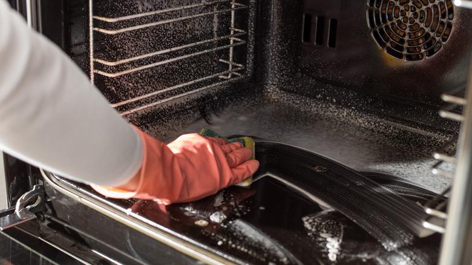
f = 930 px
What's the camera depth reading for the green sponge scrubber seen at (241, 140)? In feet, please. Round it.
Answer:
Roughly 4 feet.
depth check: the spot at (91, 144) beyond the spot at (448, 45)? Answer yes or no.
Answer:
No.
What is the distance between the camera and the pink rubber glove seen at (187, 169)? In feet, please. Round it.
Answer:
Roughly 4 feet.
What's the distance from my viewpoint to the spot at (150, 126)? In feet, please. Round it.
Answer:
Roughly 5 feet.
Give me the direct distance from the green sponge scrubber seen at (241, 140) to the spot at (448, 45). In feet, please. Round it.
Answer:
Roughly 1 foot.
